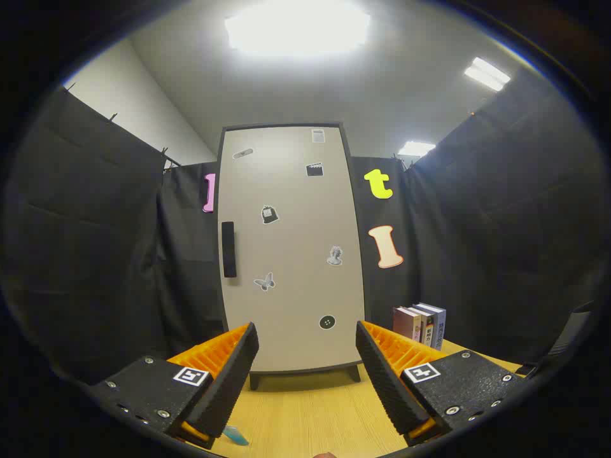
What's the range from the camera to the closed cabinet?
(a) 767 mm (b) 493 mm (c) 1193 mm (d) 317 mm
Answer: b
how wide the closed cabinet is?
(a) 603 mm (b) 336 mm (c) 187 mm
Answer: b
